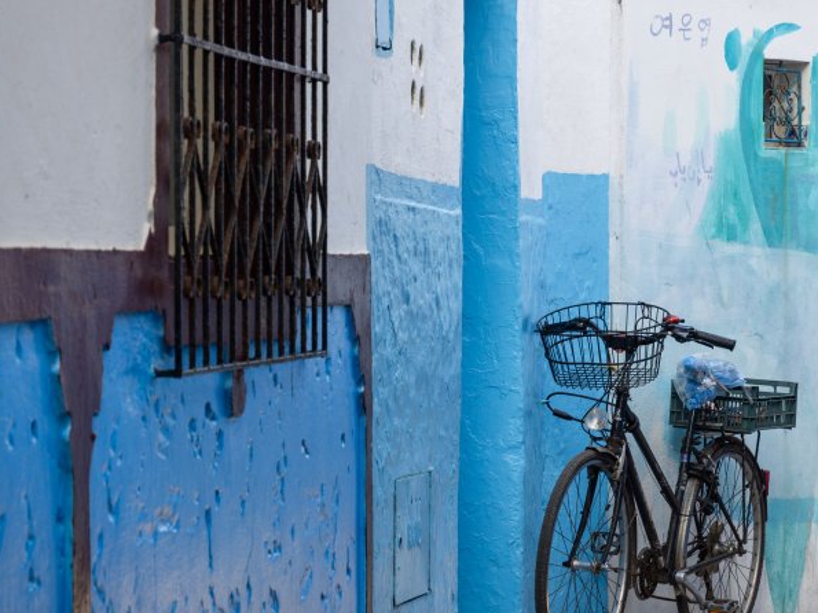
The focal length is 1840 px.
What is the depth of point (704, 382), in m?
8.320
